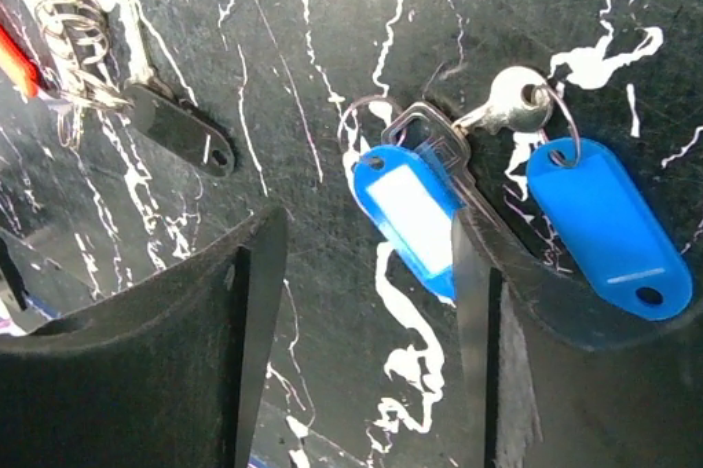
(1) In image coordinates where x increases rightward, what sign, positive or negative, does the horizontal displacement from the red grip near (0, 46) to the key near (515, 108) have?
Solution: positive
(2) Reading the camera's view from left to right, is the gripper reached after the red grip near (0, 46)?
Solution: yes
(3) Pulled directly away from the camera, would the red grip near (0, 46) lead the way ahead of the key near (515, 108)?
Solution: yes
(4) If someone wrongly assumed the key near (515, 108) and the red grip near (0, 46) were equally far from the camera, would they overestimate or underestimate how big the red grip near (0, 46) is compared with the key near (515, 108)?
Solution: underestimate
